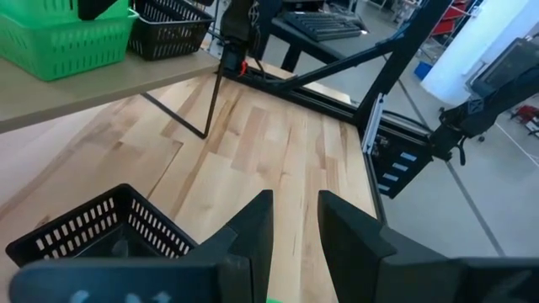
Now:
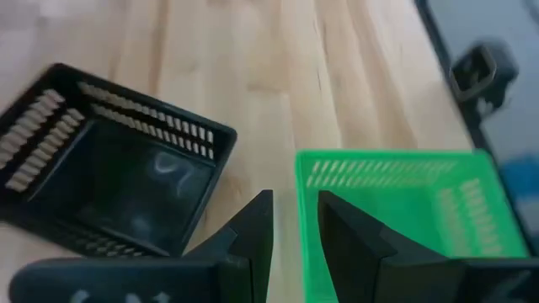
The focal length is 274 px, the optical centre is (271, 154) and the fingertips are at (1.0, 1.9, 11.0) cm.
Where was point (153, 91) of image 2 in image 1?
[173, 217]
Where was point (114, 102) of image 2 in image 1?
[145, 216]
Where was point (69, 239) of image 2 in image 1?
out of view
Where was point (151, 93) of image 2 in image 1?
[170, 217]
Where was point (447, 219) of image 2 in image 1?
out of view
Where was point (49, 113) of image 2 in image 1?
[100, 213]
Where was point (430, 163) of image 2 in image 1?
out of view
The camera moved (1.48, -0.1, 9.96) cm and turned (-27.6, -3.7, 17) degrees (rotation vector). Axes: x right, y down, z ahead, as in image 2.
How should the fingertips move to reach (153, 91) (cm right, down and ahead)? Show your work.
Match in image 1: (173, 217)
Lens distortion: small
Without the rotation = (173, 217) rotated by (27.6, 3.7, -17) degrees = (196, 107)
Parallax in x = 196 − 153 = 43 px
Pixels from centre = 196 − 271 = -75 px
Depth = (focal length × move right − pixels from centre × move ahead) ÷ parallax = (274 × 1.48 − (-75) × 9.96) ÷ 43 = (405.52 − (-747)) ÷ 43 = 1152.52 ÷ 43 = 26.8 cm
Right of the camera = (x − centre x) × depth ÷ focal length = (153 − 271) × 26.8 ÷ 274 = -11.5 cm
Down from the camera = (y − centre y) × depth ÷ focal length = (91 − 154) × 26.8 ÷ 274 = -6.2 cm
Offset = (right, down, depth) − fingertips = (-11.5, -6.2, 26.8) − (1.0, 1.9, 11.0) = (-12.5, -8.1, 15.8) cm
Would closing now pinch that exact spot? no
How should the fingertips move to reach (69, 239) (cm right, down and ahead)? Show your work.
Match in image 1: out of view, so can't triangulate
Depth ≈ 18.8 cm
Right of the camera ≈ -14.1 cm
Down from the camera ≈ 5.9 cm
Offset = (right, down, depth) − fingertips = (-14.1, 5.9, 18.8) − (1.0, 1.9, 11.0) = (-15.1, 4.0, 7.8) cm
Would closing now pinch that exact spot? no
